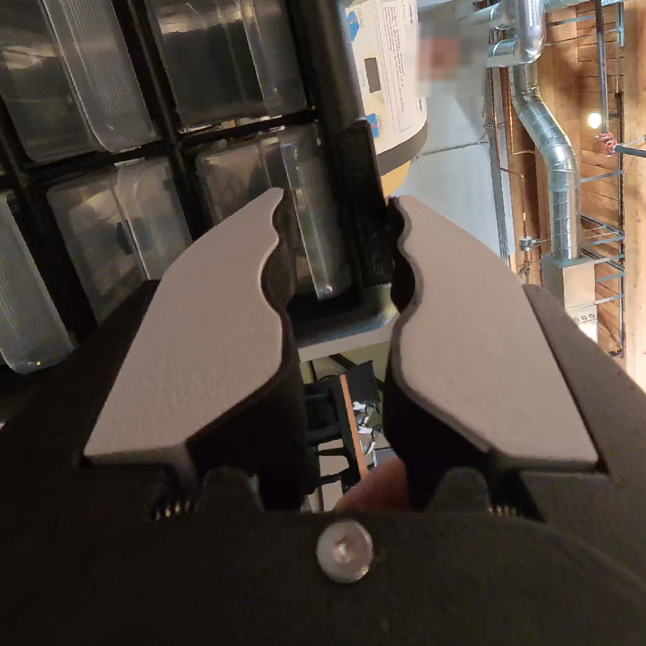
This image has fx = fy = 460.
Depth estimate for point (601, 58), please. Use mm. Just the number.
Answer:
2473
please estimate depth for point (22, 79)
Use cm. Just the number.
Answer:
12.4
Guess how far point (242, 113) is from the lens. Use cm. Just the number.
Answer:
13.2
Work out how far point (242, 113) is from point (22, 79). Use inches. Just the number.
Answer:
2.4
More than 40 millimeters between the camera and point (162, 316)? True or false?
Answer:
True.
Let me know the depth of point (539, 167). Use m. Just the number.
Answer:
4.115
